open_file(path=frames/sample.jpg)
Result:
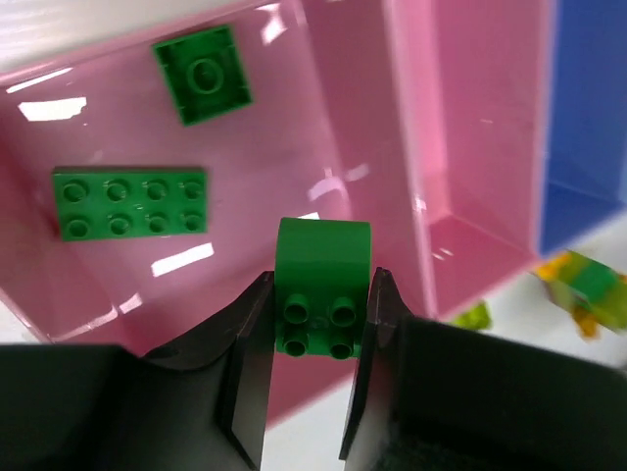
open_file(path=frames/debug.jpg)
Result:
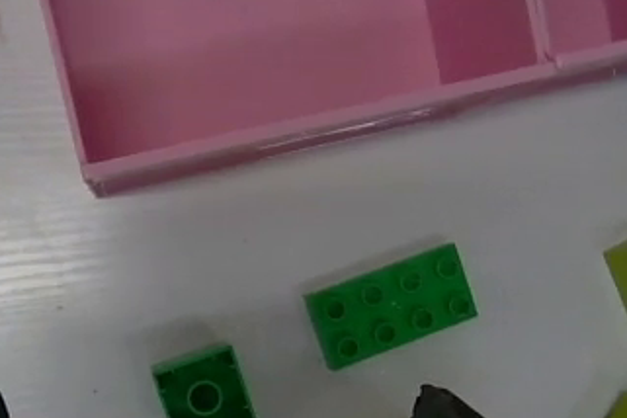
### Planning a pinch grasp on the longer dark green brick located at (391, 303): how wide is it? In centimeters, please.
About 3.2 cm.

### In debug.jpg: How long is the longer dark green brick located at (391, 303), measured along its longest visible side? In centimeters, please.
About 6.4 cm.

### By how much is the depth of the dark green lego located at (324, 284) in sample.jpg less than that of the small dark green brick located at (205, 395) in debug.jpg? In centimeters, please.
15.9 cm.

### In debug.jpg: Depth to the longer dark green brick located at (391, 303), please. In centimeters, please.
About 30.2 cm.

